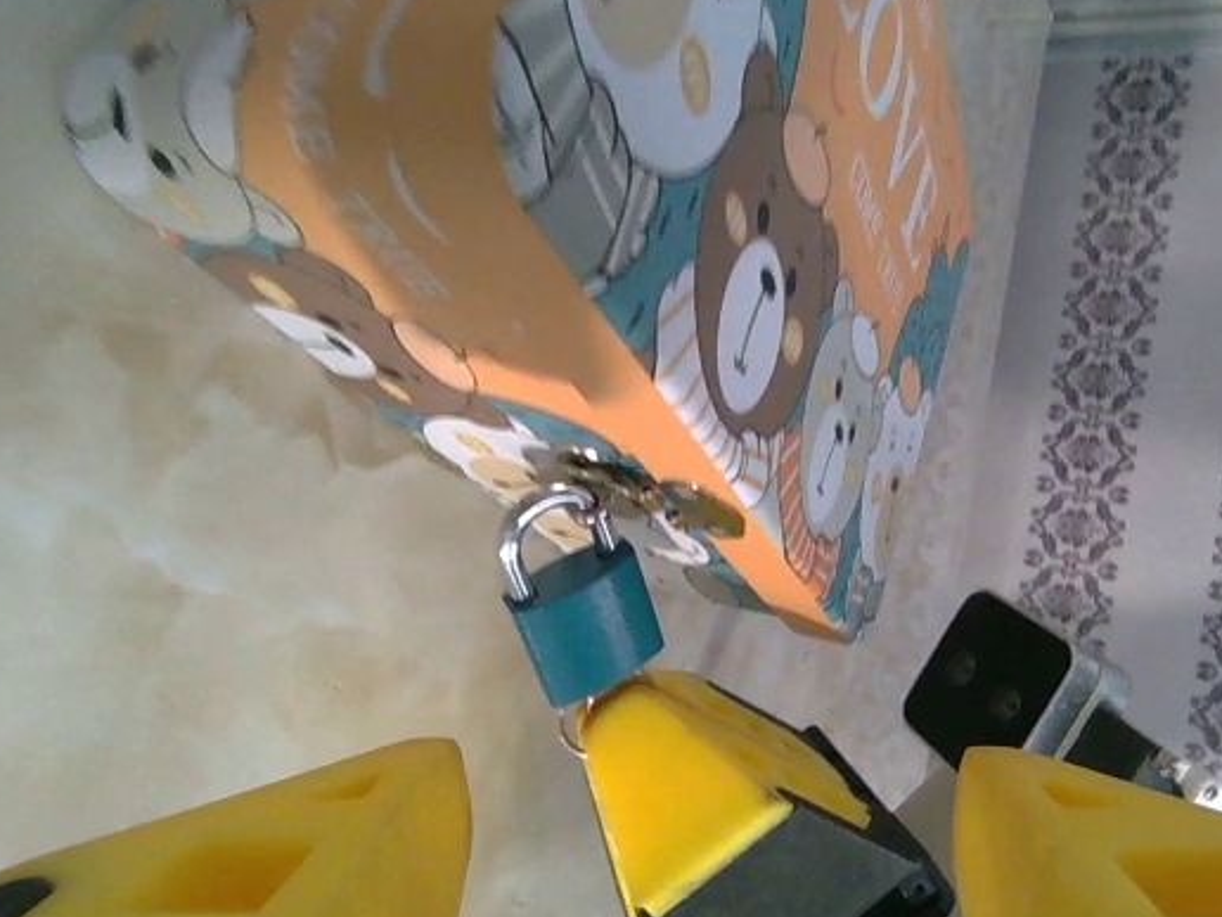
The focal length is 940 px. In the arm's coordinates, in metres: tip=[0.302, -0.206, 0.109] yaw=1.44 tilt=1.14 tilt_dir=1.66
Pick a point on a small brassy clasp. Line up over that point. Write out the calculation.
Small brassy clasp: pixel (647, 496)
Going straight down, the gripper lands at: (117, 615)
Error right in the image ≈ 0.056 m
Error up in the image ≈ 0.010 m
Image right, in the arm's axes = (cos(yaw), sin(yaw)) = (cos(1.44), sin(1.44)) = (0.130, 0.991)
Image up, in the arm's axes = (-sin(yaw), cos(yaw)) = (-0.991, 0.130)
Move = error right * image right + error up * image up = 0.056 * (0.130, 0.991) + 0.010 * (-0.991, 0.130) = (-0.003, 0.057) m
Target = tip + move = (0.302, -0.206) + (-0.003, 0.057) = (0.299, -0.149) m
Length of the move = sqrt((-0.003)^2 + 0.057^2) = 0.057 m
Lined up before moving (within 0.02 m)? 0.057 >= 0.02, so no
